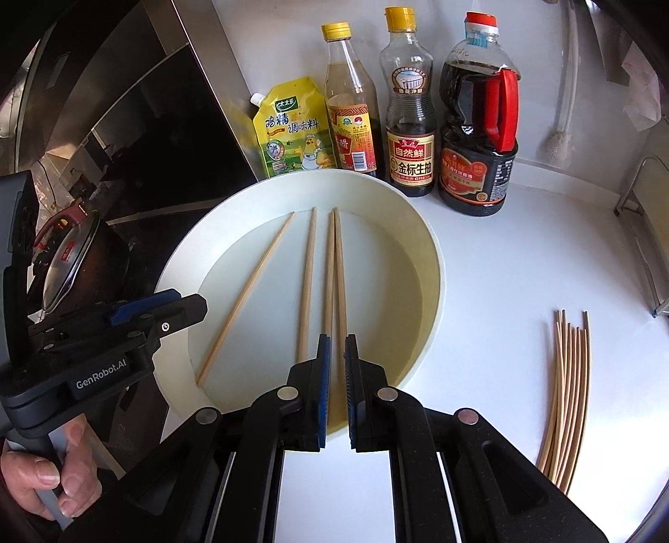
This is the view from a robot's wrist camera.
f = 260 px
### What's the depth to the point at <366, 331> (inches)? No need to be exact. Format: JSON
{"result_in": 9}

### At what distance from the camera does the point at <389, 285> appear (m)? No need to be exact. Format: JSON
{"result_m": 0.24}

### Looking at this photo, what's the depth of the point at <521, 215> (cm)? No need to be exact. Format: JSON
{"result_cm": 28}

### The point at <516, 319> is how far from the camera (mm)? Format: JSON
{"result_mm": 218}

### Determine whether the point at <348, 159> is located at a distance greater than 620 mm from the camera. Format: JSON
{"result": false}

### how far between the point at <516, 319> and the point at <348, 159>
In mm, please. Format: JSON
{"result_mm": 284}

